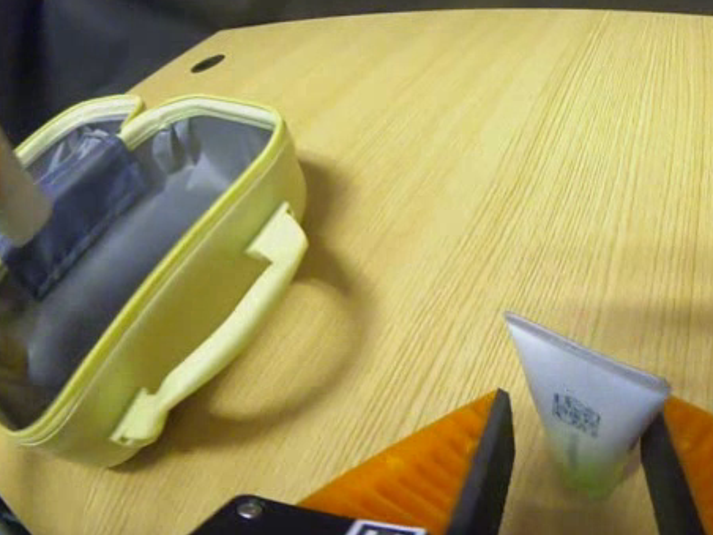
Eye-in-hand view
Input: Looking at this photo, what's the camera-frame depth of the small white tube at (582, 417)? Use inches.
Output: 5 in
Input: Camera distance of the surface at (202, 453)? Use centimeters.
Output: 25 cm
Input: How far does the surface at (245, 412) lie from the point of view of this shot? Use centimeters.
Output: 26 cm
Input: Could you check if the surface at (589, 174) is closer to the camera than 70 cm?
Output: yes
